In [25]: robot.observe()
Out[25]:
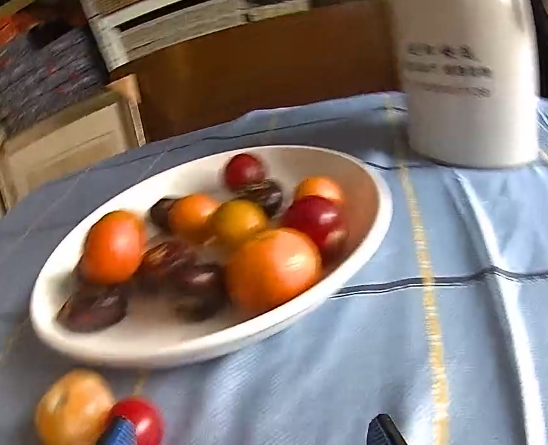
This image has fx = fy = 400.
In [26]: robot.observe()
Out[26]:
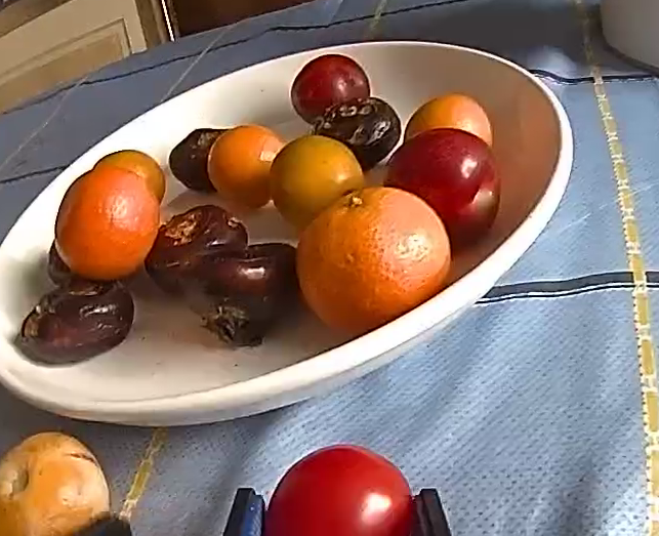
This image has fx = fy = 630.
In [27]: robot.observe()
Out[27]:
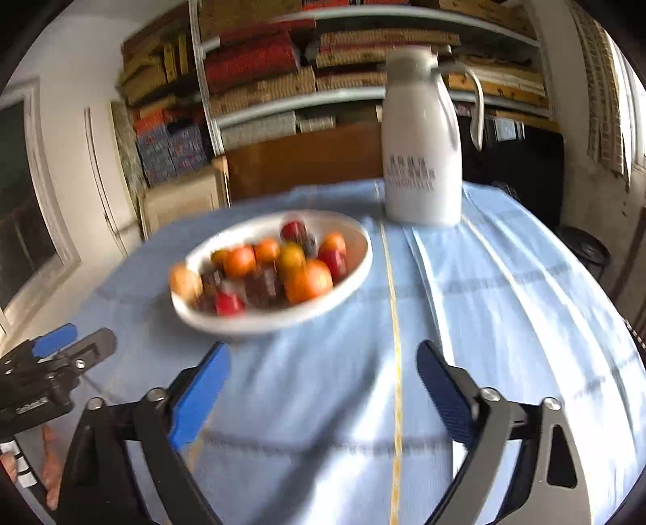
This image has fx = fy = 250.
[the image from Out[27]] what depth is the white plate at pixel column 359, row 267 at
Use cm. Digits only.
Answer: 24.8
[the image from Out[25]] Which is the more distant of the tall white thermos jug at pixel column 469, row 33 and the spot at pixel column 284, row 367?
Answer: tall white thermos jug at pixel column 469, row 33
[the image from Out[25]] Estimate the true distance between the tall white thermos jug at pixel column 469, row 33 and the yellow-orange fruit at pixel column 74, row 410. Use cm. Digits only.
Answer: 37.5
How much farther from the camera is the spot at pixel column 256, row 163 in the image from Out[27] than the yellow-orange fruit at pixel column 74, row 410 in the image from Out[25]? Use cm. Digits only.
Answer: 94.7
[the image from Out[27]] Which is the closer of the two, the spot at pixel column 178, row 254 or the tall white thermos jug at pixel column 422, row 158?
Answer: tall white thermos jug at pixel column 422, row 158
